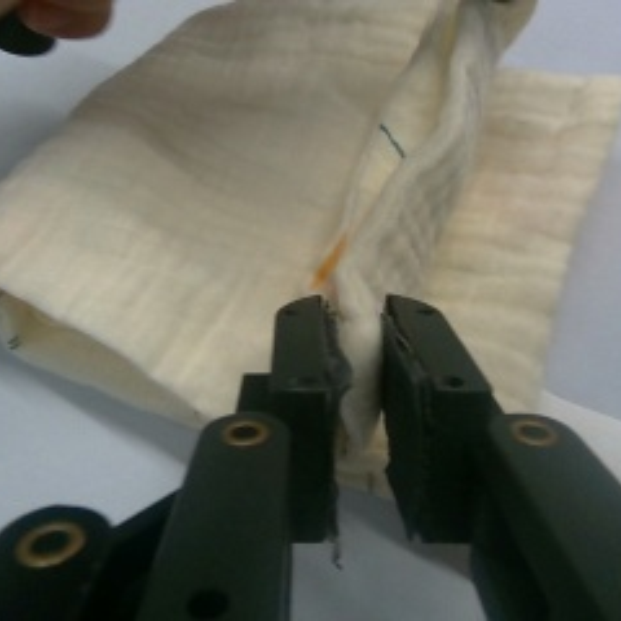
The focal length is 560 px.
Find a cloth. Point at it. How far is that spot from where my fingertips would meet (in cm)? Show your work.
Where the fingertips would meet: pixel (351, 342), depth ≈ 11.2 cm
Cloth: pixel (213, 195), depth ≈ 16.6 cm
Forward = object depth − fingertip depth = 16.6 − 11.2 = 5.4 cm
Right of the fingertips ≈ -3.6 cm
Down from the fingertips ≈ -4.0 cm
Straight-line distance = √(forward² + right² + down²) = √(5.4² + (-3.6)² + (-4.0)²) = 7.6 cm
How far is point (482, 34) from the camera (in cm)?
13.7
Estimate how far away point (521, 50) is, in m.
0.21
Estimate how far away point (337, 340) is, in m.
0.10
